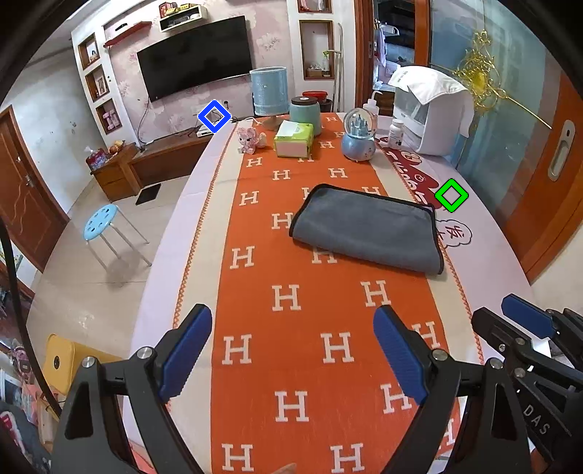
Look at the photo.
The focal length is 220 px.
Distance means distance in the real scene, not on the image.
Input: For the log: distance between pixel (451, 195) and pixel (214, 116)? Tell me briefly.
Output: 87.5 inches
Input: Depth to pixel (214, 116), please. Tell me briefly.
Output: Maybe 75.7 inches.
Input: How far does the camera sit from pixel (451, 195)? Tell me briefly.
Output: Approximately 19.5 inches.
